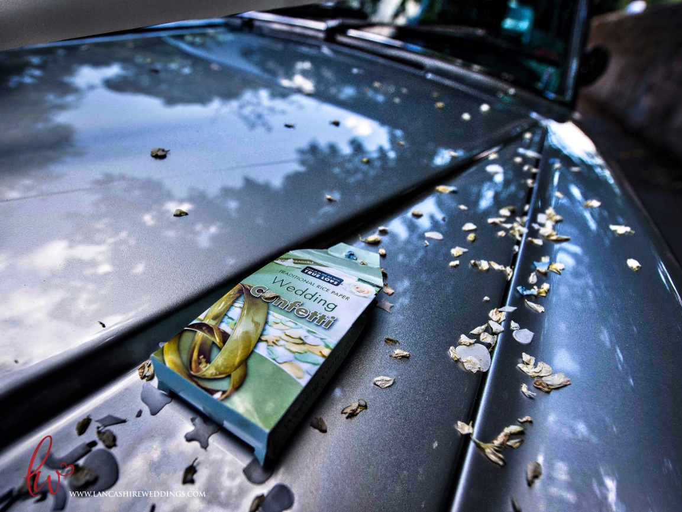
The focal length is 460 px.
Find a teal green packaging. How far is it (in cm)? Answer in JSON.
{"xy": [271, 343], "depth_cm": 18.7}
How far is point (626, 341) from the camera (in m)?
0.226
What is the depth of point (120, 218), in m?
0.235
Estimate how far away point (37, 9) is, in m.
0.214
